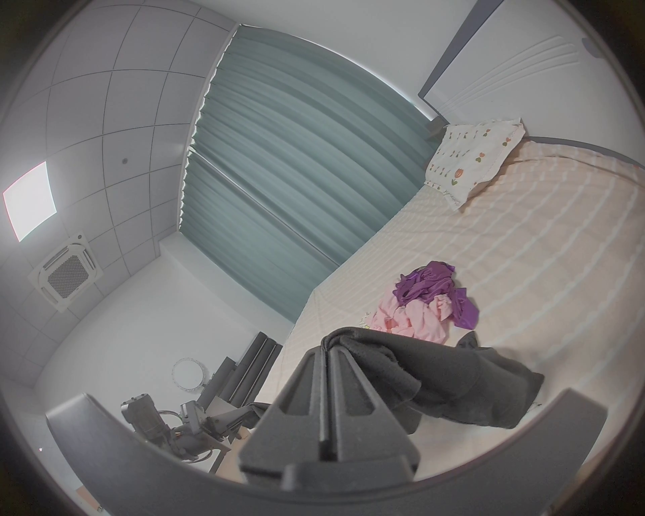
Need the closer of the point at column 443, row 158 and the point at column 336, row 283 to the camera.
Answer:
the point at column 443, row 158
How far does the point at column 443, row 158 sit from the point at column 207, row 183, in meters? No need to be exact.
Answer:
around 2.6 metres
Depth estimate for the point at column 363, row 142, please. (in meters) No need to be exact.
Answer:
around 1.3 metres
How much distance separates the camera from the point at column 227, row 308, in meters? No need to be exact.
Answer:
around 2.6 metres
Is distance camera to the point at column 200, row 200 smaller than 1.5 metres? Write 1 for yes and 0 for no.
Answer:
0
